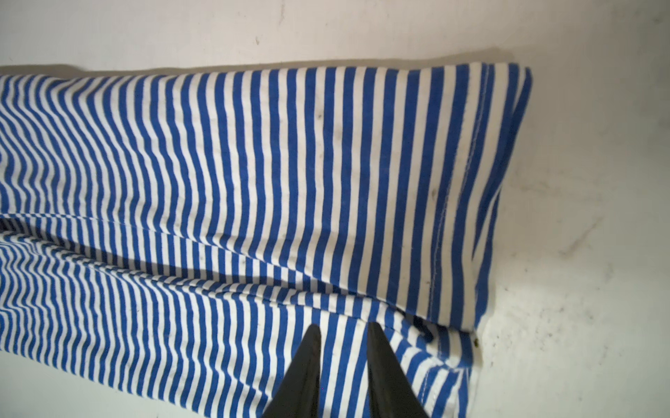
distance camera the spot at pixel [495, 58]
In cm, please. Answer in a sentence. The picture puts the spot at pixel [495, 58] at a depth of 10.2 centimetres.
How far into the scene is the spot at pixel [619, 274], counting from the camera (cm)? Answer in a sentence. Measured from the camera, the spot at pixel [619, 274] is 10.7 centimetres away.
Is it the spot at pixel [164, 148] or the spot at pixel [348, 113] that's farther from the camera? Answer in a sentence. Seen from the camera, of the spot at pixel [164, 148] and the spot at pixel [348, 113] the further one is the spot at pixel [164, 148].
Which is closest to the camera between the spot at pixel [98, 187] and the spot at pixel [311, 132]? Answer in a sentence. Looking at the spot at pixel [98, 187] and the spot at pixel [311, 132], the camera sits closer to the spot at pixel [311, 132].
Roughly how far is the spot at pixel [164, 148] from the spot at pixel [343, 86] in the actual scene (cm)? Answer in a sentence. In the real scene, the spot at pixel [164, 148] and the spot at pixel [343, 86] are separated by 10.9 centimetres, point to point.
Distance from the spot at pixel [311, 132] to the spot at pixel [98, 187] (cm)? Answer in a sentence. In the real scene, the spot at pixel [98, 187] and the spot at pixel [311, 132] are separated by 14.9 centimetres, point to point.
